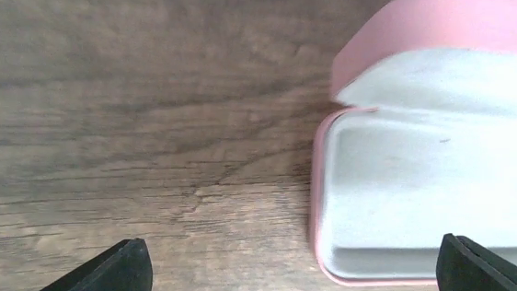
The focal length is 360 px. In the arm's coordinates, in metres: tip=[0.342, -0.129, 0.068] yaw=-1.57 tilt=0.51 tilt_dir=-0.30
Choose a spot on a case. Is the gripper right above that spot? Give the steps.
Case: pixel (455, 138)
Spot straight below the gripper: (273, 218)
Error right in the image ≈ 0.084 m
Error up in the image ≈ 0.032 m
Image right, in the arm's axes = (cos(yaw), sin(yaw)) = (cos(-1.57), sin(-1.57)) = (0.001, -1.000)
Image up, in the arm's axes = (-sin(yaw), cos(yaw)) = (1.000, 0.001)
Move = error right · image right + error up · image up = 0.084 · (0.001, -1.000) + 0.032 · (1.000, 0.001) = (0.032, -0.084) m
Goal = tip + move = (0.342, -0.129) + (0.032, -0.084) = (0.374, -0.213) m
Length of the move = √(0.032² + (-0.084)²) = 0.090 m
Lined up (within 0.02 m)? 0.090 ≥ 0.02, so no
